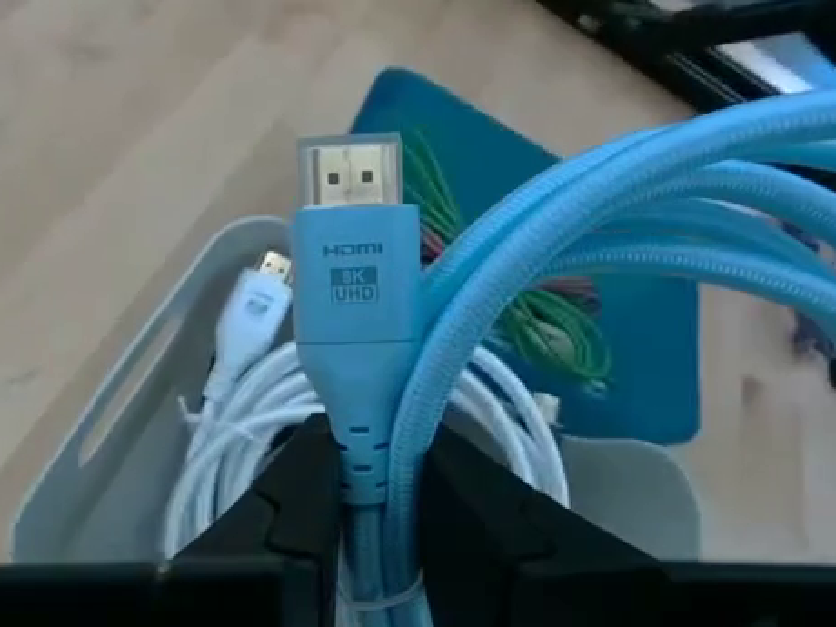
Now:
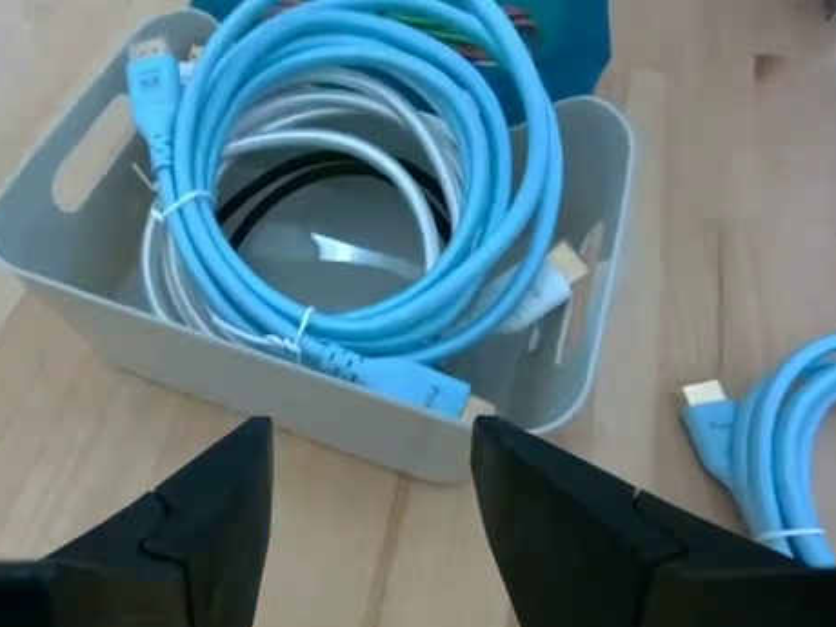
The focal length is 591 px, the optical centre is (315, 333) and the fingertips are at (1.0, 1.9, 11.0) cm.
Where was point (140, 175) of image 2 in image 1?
[182, 405]
